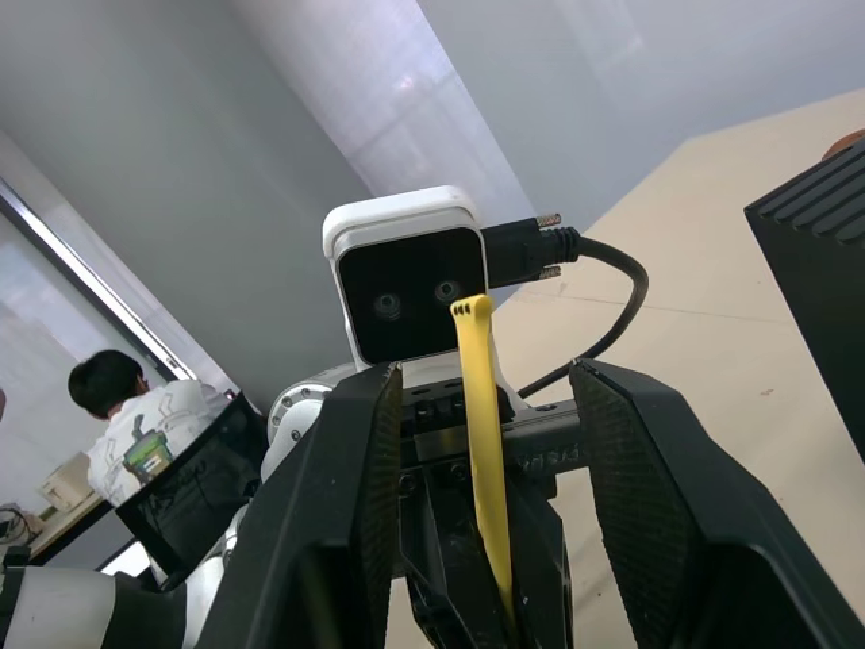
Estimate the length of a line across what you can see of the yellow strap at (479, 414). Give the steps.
True size: about 5.1 cm
Endpoints: (471, 298), (491, 566)
Apparent size = sqrt((491 - 471)^2 + (566 - 298)^2) = 269 px
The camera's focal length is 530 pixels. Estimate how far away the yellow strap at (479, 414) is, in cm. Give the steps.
Distance from the camera = focal length * true size / apparent size = 530 * 5.1 / 269 = 10.0 cm
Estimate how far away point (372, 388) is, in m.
0.08
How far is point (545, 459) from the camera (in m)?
0.14
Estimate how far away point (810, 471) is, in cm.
25.9
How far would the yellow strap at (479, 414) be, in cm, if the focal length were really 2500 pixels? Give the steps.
Distance from the camera = focal length * true size / apparent size = 2500 * 5.1 / 269 = 47.4 cm
